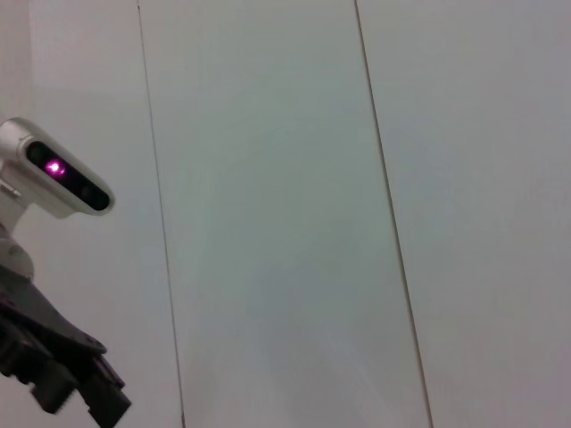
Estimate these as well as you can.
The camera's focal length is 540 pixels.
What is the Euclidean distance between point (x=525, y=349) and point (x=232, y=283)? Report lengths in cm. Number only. 30.4
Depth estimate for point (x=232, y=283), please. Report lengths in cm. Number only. 59.4
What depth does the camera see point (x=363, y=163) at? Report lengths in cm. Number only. 49.5
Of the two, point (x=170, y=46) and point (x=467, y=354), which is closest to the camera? point (x=467, y=354)
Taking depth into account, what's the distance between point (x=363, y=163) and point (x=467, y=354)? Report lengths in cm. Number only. 18.6
